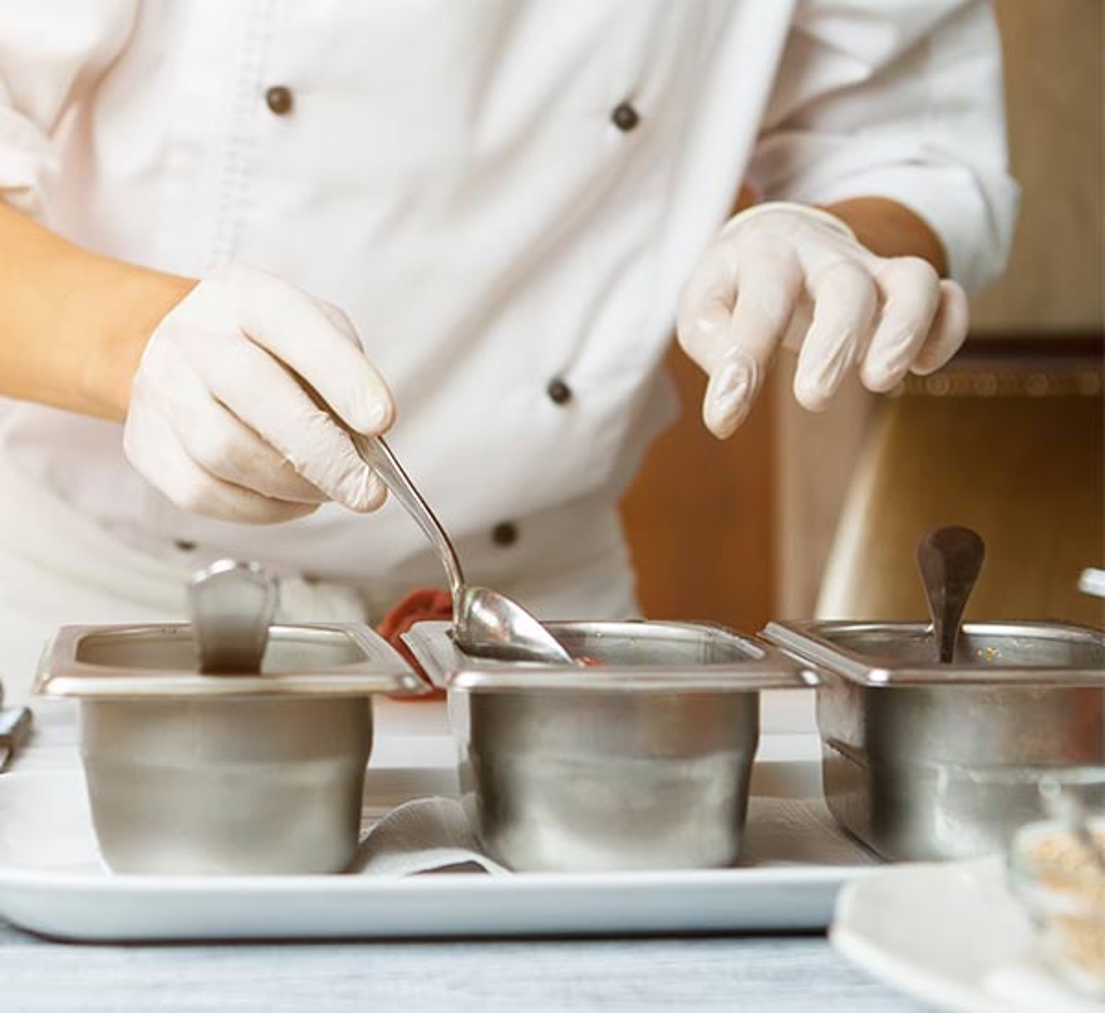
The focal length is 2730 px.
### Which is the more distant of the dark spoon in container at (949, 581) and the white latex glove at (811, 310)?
I'd go with the white latex glove.

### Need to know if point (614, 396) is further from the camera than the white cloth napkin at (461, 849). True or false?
True.

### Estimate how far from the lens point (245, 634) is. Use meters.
Depth: 0.997 m.

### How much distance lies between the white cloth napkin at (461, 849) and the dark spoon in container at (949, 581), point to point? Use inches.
9.0 in or so.

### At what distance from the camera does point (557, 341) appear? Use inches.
61.8 in or so.

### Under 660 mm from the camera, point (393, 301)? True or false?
False.

